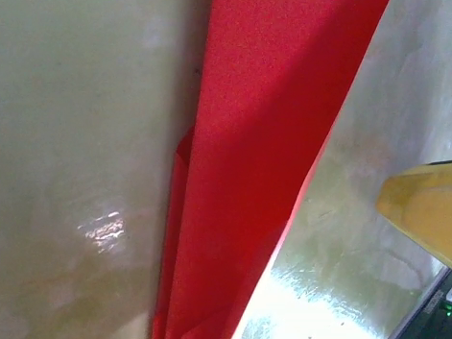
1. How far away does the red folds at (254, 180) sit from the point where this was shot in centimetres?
11.4 centimeters
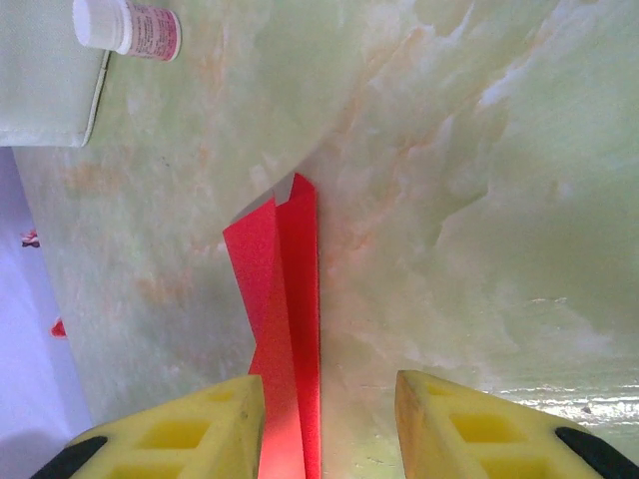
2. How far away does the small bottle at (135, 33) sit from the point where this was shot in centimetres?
21.7 centimeters
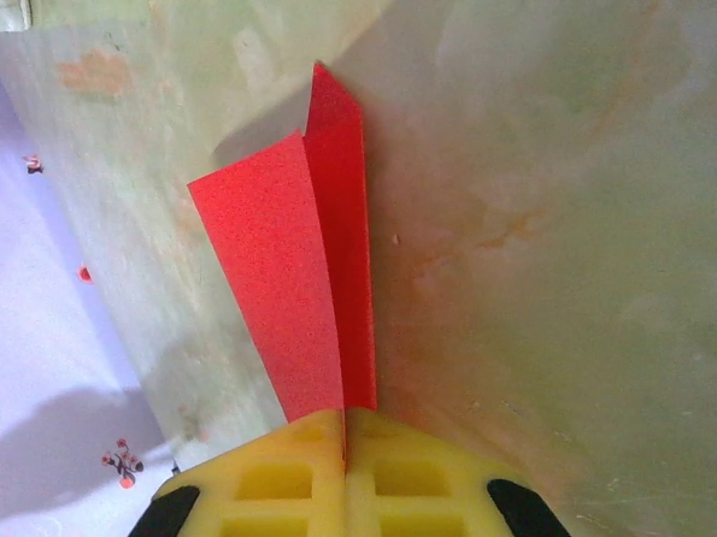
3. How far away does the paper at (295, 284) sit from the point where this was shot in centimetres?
12.7 centimeters
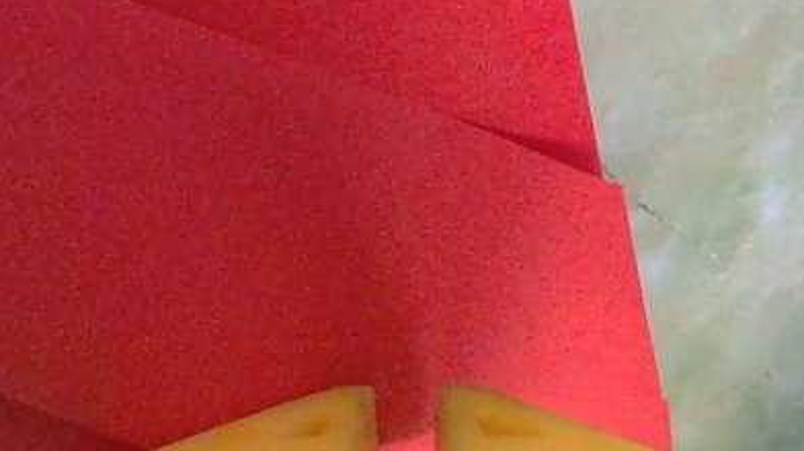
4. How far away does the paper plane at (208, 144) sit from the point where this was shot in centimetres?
6.9 centimeters
